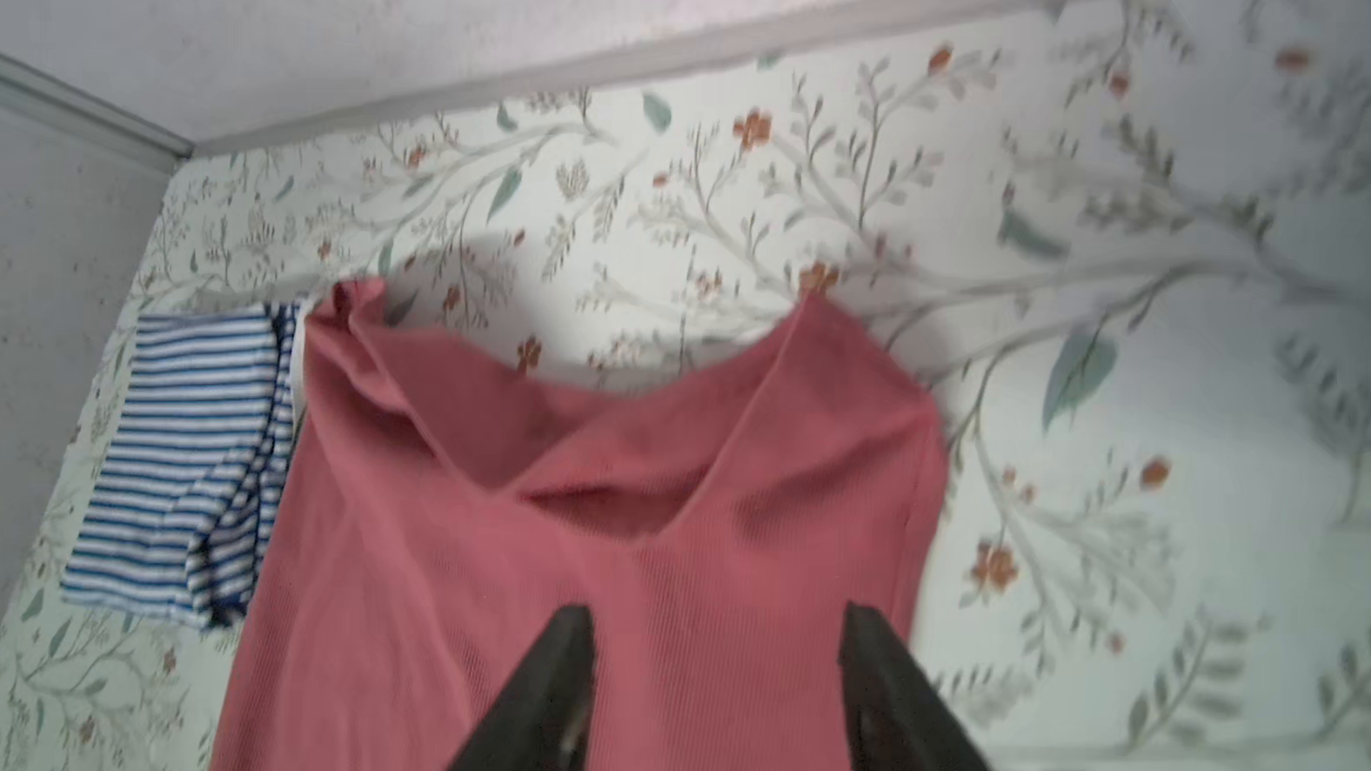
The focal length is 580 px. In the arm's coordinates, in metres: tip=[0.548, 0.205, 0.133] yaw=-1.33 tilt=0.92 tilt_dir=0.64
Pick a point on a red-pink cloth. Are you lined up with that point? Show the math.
Red-pink cloth: at (726, 504)
Spot straight below the gripper: (872, 590)
Gap right in the picture ≈ -0.044 m
Gap up in the picture ≈ 0.025 m
Picture right, in the arm's axes = (cos(yaw), sin(yaw)) = (cos(-1.33), sin(-1.33)) = (0.238, -0.971)
Picture up, in the arm's axes = (-sin(yaw), cos(yaw)) = (0.971, 0.238)
Move = gap right * picture right + gap up * picture up = -0.044 * (0.238, -0.971) + 0.025 * (0.971, 0.238) = (0.014, 0.049) m
Goal = tip + move = (0.548, 0.205) + (0.014, 0.049) = (0.562, 0.254) m
Distance to move = sqrt(0.014^2 + 0.049^2) = 0.051 m
Lined up (within 0.02 m)? 0.051 >= 0.02, so no
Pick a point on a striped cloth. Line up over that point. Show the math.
Striped cloth: at (176, 529)
Spot straight below the gripper: (872, 590)
Gap right in the picture ≈ -0.397 m
Gap up in the picture ≈ 0.022 m
Picture right, in the arm's axes = (cos(yaw), sin(yaw)) = (cos(-1.33), sin(-1.33)) = (0.238, -0.971)
Picture up, in the arm's axes = (-sin(yaw), cos(yaw)) = (0.971, 0.238)
Move = gap right * picture right + gap up * picture up = -0.397 * (0.238, -0.971) + 0.022 * (0.971, 0.238) = (-0.073, 0.391) m
Goal = tip + move = (0.548, 0.205) + (-0.073, 0.391) = (0.475, 0.596) m
Distance to move = sqrt((-0.073)^2 + 0.391^2) = 0.398 m
Already lined up (within 0.02 m)? 0.398 >= 0.02, so no
